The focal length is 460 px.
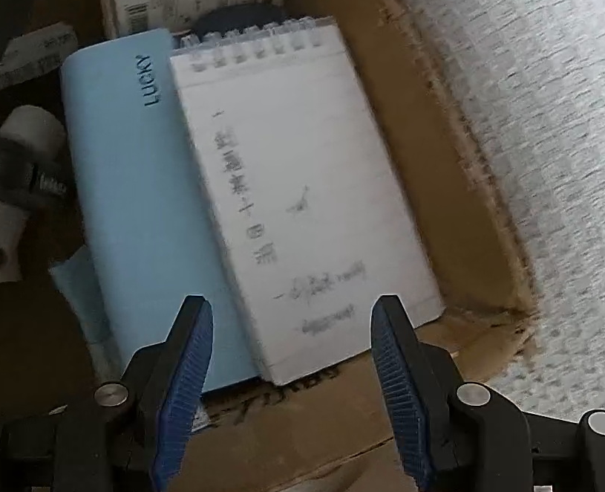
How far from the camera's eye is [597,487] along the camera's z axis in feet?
0.17

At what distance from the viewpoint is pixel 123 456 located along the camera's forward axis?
7.0 cm

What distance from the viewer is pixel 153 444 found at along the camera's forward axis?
0.07 m

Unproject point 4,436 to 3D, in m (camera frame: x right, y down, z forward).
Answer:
(-0.056, 0.039, 0.068)

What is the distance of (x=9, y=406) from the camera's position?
0.21 m

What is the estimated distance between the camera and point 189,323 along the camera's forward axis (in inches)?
4.20

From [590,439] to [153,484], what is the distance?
0.07 m

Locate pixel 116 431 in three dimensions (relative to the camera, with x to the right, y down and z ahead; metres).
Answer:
(-0.034, 0.035, 0.075)

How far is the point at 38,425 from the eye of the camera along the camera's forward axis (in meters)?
0.07

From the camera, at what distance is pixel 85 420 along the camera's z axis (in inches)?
2.88

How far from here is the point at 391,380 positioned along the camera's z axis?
93mm

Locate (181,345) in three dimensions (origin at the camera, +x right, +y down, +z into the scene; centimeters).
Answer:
(-2.7, 2.3, 10.0)

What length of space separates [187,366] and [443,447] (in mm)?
57

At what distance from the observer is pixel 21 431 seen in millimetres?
72
